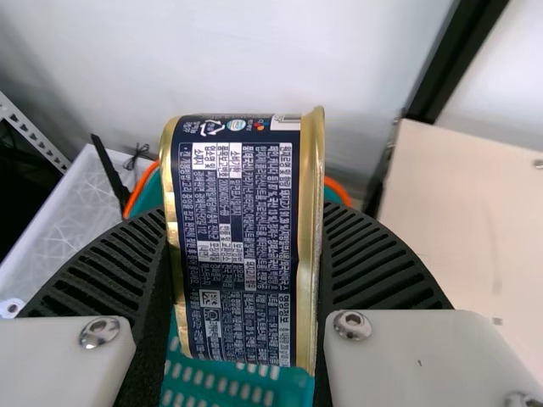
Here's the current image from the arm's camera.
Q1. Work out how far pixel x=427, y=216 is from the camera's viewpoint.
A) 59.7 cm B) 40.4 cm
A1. B)

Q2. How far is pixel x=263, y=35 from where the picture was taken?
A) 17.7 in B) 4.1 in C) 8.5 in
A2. A)

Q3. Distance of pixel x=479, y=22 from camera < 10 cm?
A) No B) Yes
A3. A)

